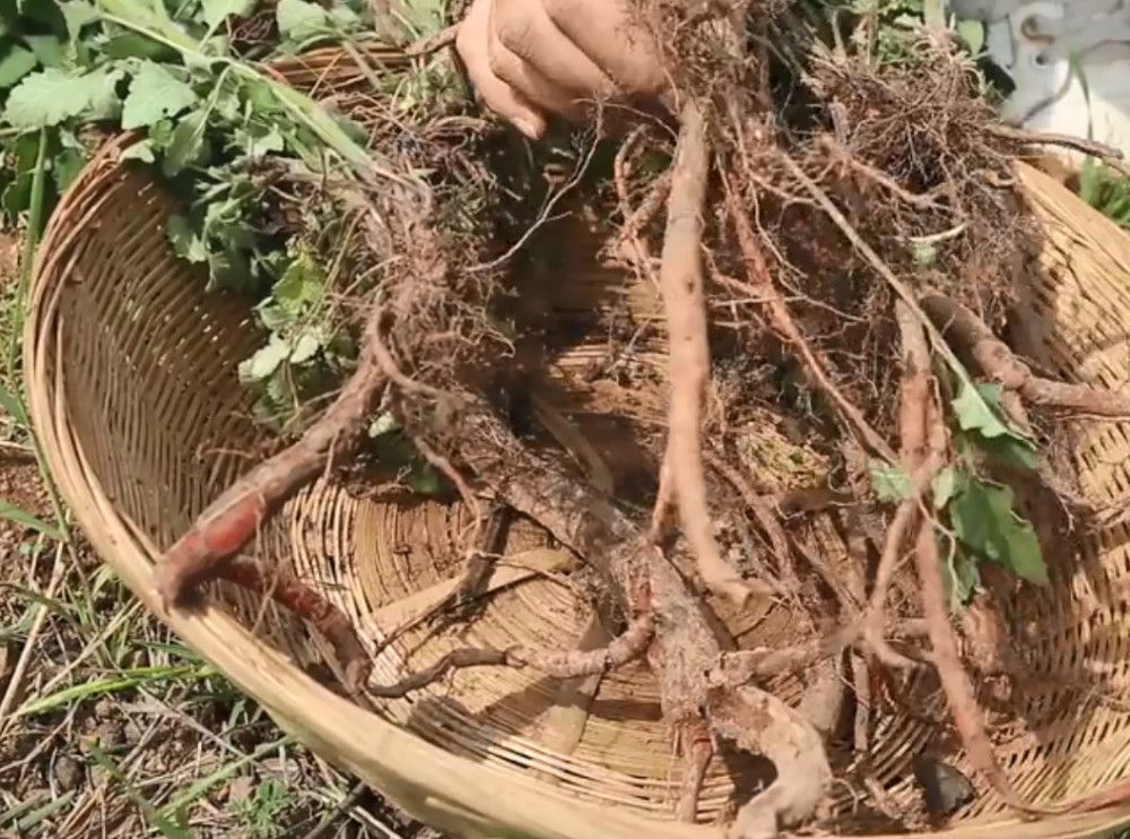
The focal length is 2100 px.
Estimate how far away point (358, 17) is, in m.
1.057
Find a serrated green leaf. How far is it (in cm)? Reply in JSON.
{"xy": [997, 529], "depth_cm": 92.0}
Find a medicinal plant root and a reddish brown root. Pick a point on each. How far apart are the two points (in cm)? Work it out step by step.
Medicinal plant root: at (271, 482), depth: about 82.8 cm
Reddish brown root: at (690, 353), depth: about 85.7 cm
Difference in the image plane: about 17.5 cm
Depth difference = 85.7 - 82.8 = 2.9 cm
Distance = sqrt(difference in the image plane^2 + depth difference^2) = sqrt(17.5^2 + 2.9^2) = 17.7 cm
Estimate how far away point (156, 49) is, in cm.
98.8
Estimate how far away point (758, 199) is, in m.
0.926
